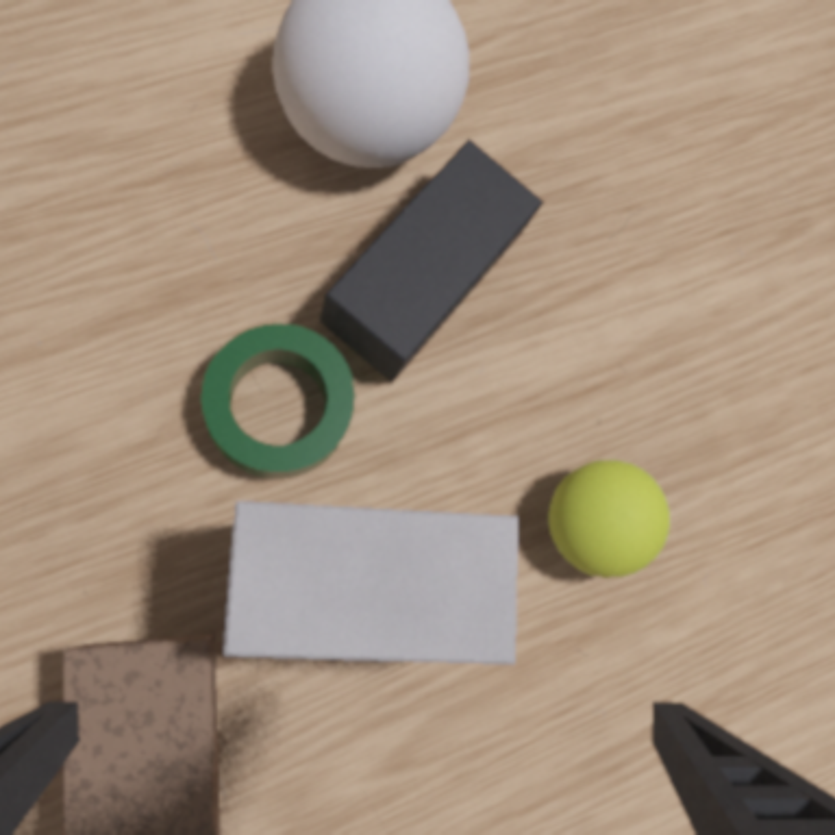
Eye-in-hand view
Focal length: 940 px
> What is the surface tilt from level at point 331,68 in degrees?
43
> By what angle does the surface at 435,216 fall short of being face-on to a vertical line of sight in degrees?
0
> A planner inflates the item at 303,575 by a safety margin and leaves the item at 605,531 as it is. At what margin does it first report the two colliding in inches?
1
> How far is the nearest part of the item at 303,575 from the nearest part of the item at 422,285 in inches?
2
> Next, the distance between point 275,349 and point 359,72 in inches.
4
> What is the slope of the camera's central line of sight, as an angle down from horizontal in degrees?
76
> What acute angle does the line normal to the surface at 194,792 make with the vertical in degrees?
0
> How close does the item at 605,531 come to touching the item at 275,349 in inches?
3
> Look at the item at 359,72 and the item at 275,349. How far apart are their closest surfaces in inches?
2
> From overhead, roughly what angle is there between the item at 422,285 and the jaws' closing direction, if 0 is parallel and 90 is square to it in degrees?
51
